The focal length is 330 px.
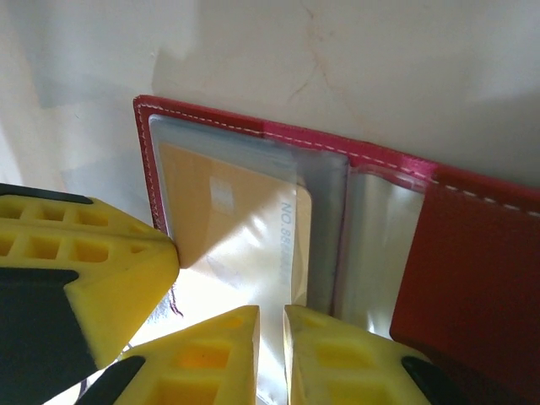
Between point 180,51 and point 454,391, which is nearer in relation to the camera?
point 454,391

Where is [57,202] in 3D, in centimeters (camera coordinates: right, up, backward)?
(-7.3, 0.0, -11.5)

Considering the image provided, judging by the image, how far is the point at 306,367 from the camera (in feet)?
0.20

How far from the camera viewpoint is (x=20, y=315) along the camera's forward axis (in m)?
0.08

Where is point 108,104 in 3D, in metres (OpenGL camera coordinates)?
(-0.068, 0.042, -0.139)

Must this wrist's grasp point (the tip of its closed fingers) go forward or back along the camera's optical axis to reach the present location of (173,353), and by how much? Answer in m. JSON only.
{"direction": "back", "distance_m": 0.027}

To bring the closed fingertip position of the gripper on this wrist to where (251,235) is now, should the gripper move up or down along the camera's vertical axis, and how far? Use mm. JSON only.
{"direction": "up", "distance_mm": 25}

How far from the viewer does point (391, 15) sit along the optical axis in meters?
0.06

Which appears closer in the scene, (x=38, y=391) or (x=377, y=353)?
(x=377, y=353)

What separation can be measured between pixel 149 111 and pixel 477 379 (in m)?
0.12

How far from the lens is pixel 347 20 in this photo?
2.44 inches

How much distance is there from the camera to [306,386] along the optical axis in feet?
0.18

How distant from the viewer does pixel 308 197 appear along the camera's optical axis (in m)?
0.07

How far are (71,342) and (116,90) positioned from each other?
0.09 metres

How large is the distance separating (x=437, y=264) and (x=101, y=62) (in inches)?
5.37

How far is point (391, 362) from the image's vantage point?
61 mm

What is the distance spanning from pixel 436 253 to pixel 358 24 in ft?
0.15

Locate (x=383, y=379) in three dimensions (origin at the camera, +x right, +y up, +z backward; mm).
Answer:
(20, -31, -58)

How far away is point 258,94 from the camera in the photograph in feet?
0.27

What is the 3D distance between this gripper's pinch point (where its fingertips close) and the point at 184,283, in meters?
0.05

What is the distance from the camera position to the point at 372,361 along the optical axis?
0.213 feet

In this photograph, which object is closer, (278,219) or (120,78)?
(278,219)

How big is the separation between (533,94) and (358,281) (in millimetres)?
50

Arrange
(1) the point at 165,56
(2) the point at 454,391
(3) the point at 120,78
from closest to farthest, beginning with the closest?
(2) the point at 454,391 → (1) the point at 165,56 → (3) the point at 120,78

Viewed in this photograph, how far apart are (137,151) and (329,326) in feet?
0.34

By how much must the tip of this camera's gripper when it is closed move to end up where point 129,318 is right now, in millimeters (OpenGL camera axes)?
(-44, -2, -7)

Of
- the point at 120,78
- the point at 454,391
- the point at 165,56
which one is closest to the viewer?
the point at 454,391
